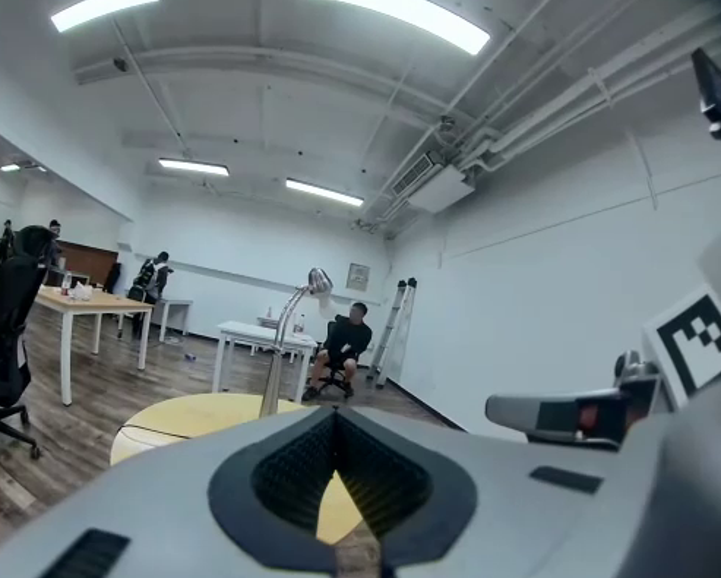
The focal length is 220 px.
Camera-to-spot at 250,119 range? Give it in meters.
Answer: 2.45
How far apart, point to point, are the spot at 158,231 and the spot at 158,145? Give it in meters.
Answer: 1.81
How far are the spot at 202,211 and the spot at 410,250 from each other? Give it in meters.
Answer: 4.39
Estimate the distance between the camera and the spot at 410,250. Give it in meters.
Answer: 4.23
Now find how far the spot at 250,119 is from the spot at 416,332. Give it in meters.
Answer: 4.08
Compute the depth of the spot at 158,231 in camera coordinates. Give it in meters.
Answer: 3.50
The spot at 202,211 is further than the spot at 158,145 by how much? Give it in meters.
Answer: 1.25
What is the depth value of the spot at 310,217? Give it in meters.
Answer: 4.56
